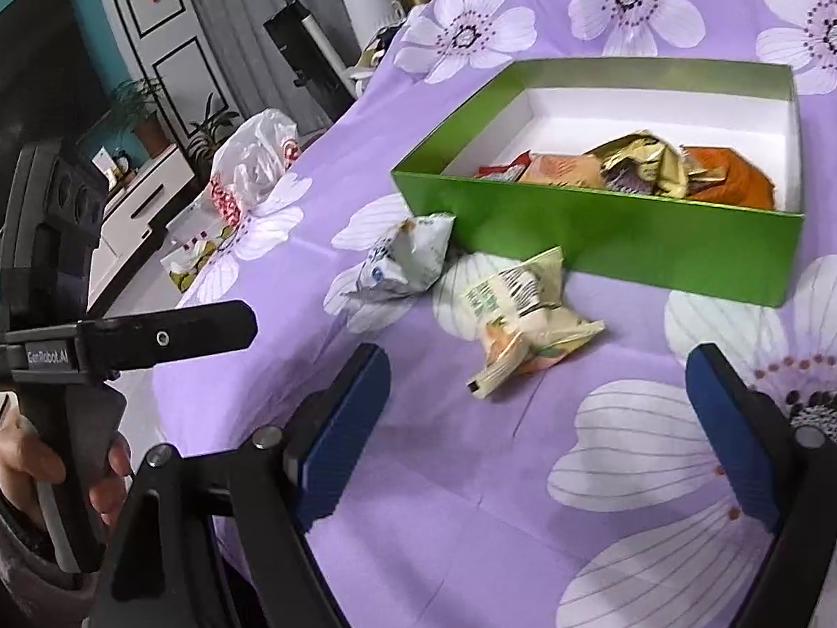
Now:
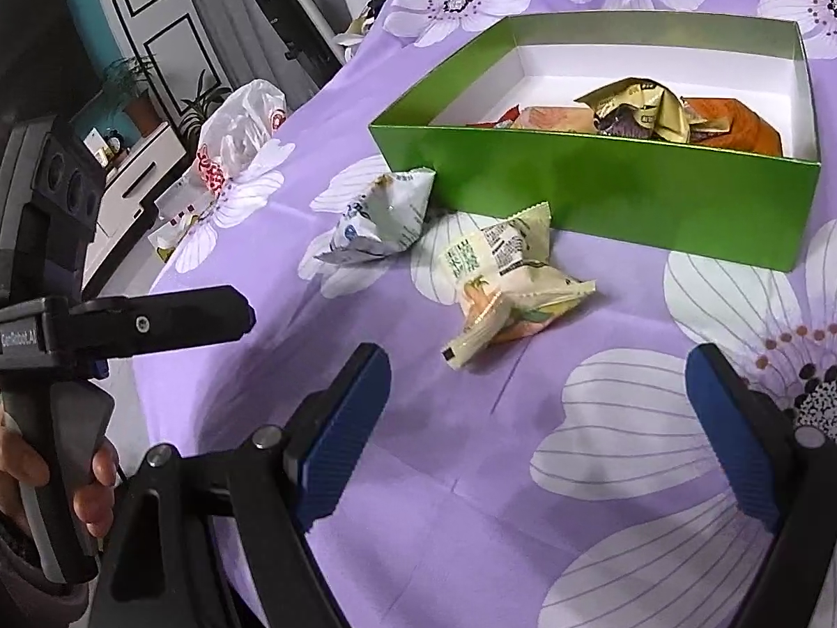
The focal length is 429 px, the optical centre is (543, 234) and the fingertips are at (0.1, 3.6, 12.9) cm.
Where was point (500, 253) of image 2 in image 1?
[518, 296]
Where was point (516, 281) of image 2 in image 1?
[533, 322]
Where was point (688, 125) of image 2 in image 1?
[687, 176]
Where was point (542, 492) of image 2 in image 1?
[557, 505]
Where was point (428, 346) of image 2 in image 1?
[448, 373]
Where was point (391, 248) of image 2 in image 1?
[414, 288]
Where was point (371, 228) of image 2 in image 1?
[397, 271]
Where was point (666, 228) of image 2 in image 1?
[667, 267]
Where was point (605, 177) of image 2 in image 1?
[611, 223]
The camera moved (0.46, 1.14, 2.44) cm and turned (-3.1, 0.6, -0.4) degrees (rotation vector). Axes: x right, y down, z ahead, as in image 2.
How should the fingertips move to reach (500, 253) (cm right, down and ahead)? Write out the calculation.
Match in image 1: (518, 296)
Lens distortion: small
Without the rotation = (518, 296) rotated by (3.1, -0.6, 0.4) degrees = (513, 272)
Disparity in y = 272 − 253 = 19 px
Pixels from centre = 272 − 234 = 38 px
Depth = (focal length × move down − pixels from centre × move ahead) / disparity = (429 × 1.14 − 38 × 2.44) / 19 = (489.06 − 92.72) / 19 = 396.34 / 19 = 20.9 cm
Right of the camera = (x − centre x) × depth / focal length = (500 − 543) × 20.9 / 429 = -2.1 cm
Down from the camera = (y − centre y) × depth / focal length = (253 − 234) × 20.9 / 429 = 0.9 cm
From the fingertips = (right, down, depth) − fingertips = (-2.1, 0.9, 20.9) − (0.1, 3.6, 12.9) = (-2.2, -2.7, 8.0) cm
Between the fingers? no
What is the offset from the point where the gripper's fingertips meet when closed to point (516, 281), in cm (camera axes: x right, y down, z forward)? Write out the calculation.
Match in image 1: (533, 322)
Lens distortion: too large to triangulate
Depth by eye ≈ 18.8 cm
Right of the camera = (x − centre x) × depth / focal length = (516 − 543) × 18.8 / 429 = -1.2 cm
Down from the camera = (y − centre y) × depth / focal length = (281 − 234) × 18.8 / 429 = 2.1 cm
From the fingertips = (right, down, depth) − fingertips = (-1.2, 2.1, 18.8) − (0.1, 3.6, 12.9) = (-1.3, -1.5, 5.9) cm
Between the fingers? no
